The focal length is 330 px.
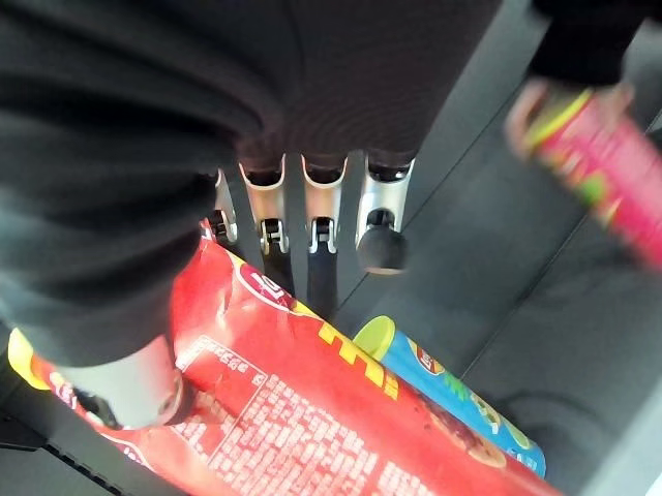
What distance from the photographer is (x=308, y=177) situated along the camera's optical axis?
0.129 metres

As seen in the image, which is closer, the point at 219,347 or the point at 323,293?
the point at 219,347

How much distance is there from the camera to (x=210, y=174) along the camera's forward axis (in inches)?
2.43

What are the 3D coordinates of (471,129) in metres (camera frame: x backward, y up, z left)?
(-0.442, 0.182, -0.212)

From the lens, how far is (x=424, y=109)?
72 millimetres

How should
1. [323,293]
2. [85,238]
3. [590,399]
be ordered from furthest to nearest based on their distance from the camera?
[590,399]
[323,293]
[85,238]

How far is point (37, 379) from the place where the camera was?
114 mm

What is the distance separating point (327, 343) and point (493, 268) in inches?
16.57

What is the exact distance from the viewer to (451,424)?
116 mm

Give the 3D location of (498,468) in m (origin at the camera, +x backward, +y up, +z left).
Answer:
(-0.112, -0.070, -0.063)

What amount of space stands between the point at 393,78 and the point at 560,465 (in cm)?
40.0

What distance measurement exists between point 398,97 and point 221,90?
3.7 centimetres

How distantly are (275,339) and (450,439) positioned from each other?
2.69 inches

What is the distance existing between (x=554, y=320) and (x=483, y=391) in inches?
5.33

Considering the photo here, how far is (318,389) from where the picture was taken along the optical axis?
0.360ft

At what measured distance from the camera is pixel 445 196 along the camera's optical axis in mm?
450

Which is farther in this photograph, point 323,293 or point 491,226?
point 491,226

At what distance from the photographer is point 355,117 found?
0.073 m

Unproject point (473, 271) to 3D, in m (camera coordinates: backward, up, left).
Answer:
(-0.458, -0.010, -0.223)

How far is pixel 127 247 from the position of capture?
2.10 inches

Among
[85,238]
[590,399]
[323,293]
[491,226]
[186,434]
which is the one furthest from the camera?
[491,226]

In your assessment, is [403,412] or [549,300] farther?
[549,300]

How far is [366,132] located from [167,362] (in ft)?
0.241
